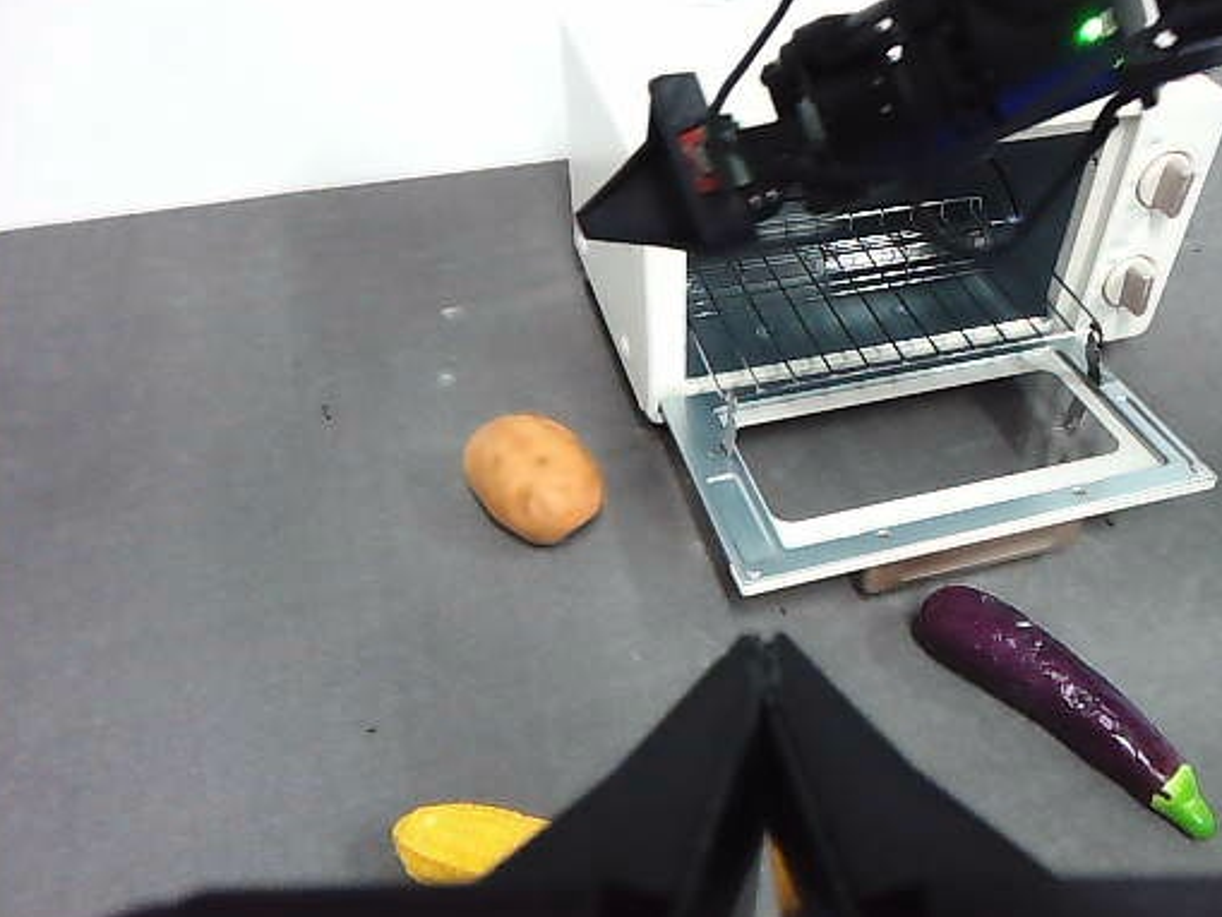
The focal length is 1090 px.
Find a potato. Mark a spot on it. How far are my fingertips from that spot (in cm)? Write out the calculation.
Where the fingertips would meet: at (770, 712), depth: about 12.3 cm
Potato: at (534, 474), depth: about 59.1 cm
Ahead = object depth - fingertip depth = 59.1 - 12.3 = 46.8 cm
Right of the fingertips: about -12.5 cm
Down from the fingertips: about -1.7 cm
Straight-line distance = sqrt(ahead^2 + right^2 + down^2) = sqrt(46.8^2 + (-12.5)^2 + (-1.7)^2) = 48.5 cm
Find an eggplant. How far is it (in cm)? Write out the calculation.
Location: (971, 630)
Edge pixels: (1057, 735), (1098, 676)
Apparent span = sqrt((1098 - 1057)^2 + (735 - 676)^2) = 72 px
True span: about 3.5 cm
Distance = focal length * true span / apparent span = 1090 * 3.5 / 72 = 53.0 cm
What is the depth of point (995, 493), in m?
0.60
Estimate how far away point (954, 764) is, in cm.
53.4
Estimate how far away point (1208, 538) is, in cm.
65.4
